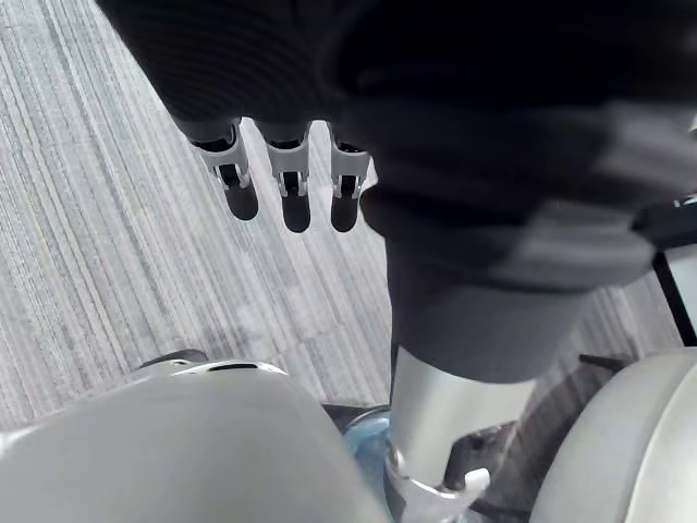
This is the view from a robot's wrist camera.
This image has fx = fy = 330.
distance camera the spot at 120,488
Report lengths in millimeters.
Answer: 144
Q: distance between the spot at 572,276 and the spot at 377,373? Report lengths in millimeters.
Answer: 623
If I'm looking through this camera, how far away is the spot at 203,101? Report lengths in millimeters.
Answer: 81
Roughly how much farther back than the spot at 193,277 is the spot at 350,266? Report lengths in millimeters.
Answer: 132
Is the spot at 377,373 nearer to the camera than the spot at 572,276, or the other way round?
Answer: spot at 572,276
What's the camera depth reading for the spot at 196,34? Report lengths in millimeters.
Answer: 61
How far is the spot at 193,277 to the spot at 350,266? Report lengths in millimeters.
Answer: 284
